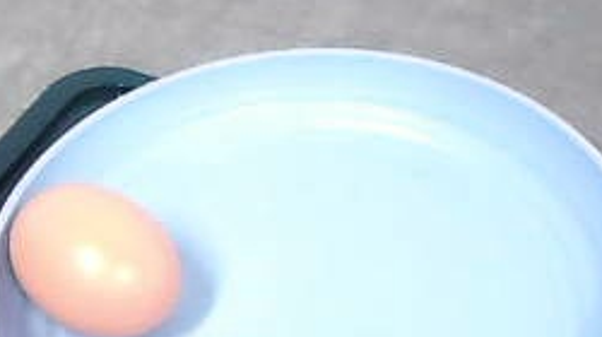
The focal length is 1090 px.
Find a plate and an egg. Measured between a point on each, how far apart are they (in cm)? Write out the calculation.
Plate: pixel (417, 321), depth ≈ 33.4 cm
Egg: pixel (90, 253), depth ≈ 31.4 cm
Difference in the image plane ≈ 10.0 cm
Depth difference = 33.4 − 31.4 = 2.0 cm
Total distance = √(difference in the image plane² + depth difference²) = √(10.0² + 2.0²) = 10.2 cm
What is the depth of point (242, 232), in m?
0.362
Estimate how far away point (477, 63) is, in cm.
43.2
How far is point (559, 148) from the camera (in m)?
0.349
